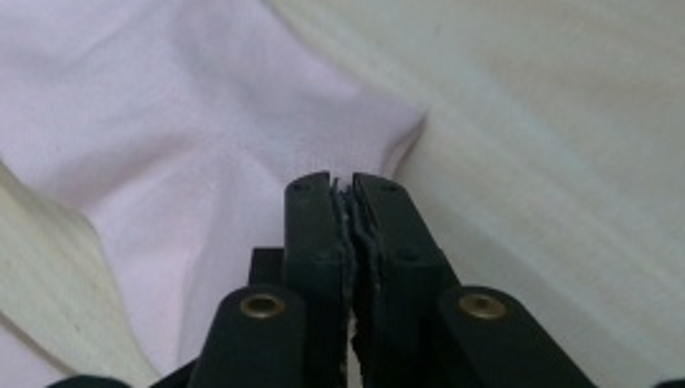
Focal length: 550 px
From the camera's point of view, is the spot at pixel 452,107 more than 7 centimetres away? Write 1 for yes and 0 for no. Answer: 1
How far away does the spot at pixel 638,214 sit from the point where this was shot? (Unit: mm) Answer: Depth: 134 millimetres.
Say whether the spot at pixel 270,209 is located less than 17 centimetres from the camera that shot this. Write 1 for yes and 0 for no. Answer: 1
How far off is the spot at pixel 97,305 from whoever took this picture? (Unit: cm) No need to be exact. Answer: Approximately 13 centimetres.
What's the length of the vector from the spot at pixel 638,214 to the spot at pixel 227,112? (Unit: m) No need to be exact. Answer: Close to 0.10 metres.
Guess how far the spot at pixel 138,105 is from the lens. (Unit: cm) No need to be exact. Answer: Approximately 12 centimetres.
